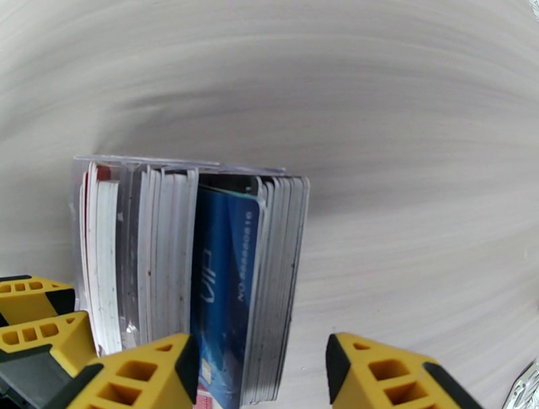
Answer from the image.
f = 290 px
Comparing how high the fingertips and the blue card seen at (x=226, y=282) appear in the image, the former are lower.
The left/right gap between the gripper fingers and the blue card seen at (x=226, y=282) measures 1.5 cm to the left.
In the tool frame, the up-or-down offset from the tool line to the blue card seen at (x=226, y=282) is 2.3 cm up.
